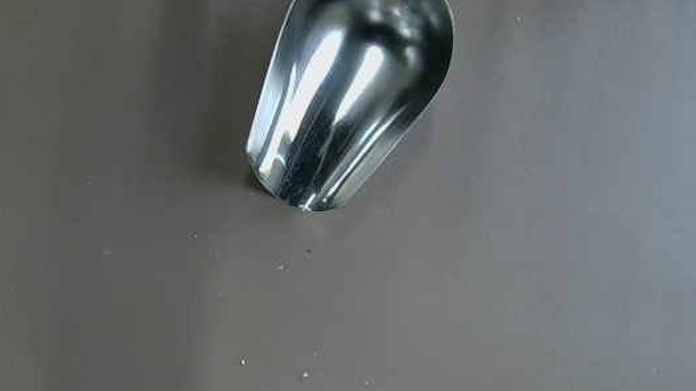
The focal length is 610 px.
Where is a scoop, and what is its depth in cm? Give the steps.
Pixel: (363, 49)
Edge pixels: (272, 57), (425, 108)
Size in the image = sqrt((425 - 272)^2 + (108 - 57)^2) = 161 px
Real size ≈ 9.2 cm
Depth = focal length * real size / size in the image = 610 * 9.2 / 161 = 34.9 cm
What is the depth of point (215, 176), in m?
0.38
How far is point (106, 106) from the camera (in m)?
0.38
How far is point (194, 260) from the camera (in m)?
0.38
